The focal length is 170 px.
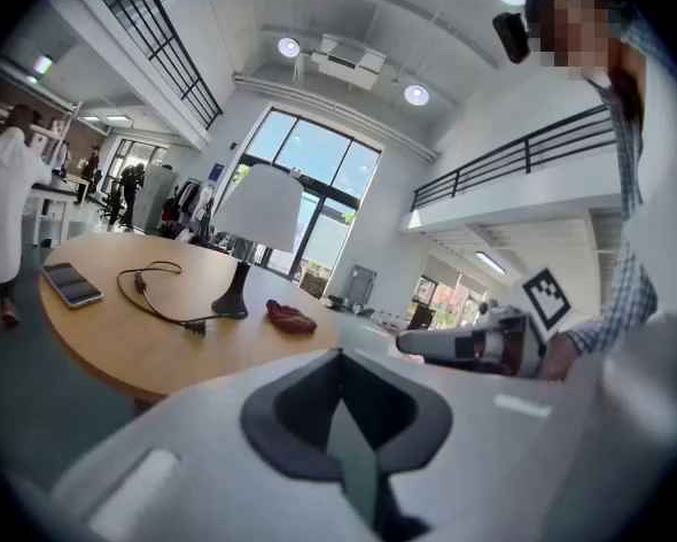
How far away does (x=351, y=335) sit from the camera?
94.93 inches

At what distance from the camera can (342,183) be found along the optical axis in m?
3.915

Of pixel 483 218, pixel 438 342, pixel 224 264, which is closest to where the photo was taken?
pixel 438 342

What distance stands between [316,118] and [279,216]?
4955 mm

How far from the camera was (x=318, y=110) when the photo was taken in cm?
336.9

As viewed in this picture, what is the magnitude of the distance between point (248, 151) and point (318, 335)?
16.340 feet

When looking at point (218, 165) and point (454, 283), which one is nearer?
point (218, 165)

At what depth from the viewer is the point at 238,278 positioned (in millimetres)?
385

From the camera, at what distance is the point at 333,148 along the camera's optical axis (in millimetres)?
3783

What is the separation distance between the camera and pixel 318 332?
0.505 m

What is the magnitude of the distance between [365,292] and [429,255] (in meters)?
2.007

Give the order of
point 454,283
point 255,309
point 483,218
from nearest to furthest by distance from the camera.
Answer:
point 255,309
point 483,218
point 454,283

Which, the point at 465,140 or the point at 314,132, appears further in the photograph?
the point at 314,132

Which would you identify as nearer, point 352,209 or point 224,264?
point 224,264

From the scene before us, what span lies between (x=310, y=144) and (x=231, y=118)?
2.218m

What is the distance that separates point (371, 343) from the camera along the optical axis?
2381 mm

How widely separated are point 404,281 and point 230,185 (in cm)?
498.8

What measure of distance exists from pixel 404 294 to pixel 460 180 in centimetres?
281.9

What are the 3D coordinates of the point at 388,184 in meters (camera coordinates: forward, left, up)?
(3.896, -1.237, 2.130)

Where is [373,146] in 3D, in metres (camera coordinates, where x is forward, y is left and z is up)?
(3.856, -0.926, 3.237)

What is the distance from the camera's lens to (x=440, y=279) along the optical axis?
4.344 metres

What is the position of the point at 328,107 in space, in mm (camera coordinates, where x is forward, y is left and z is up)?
(3223, 219, 3980)

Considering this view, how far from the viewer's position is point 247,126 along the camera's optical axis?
318.3cm
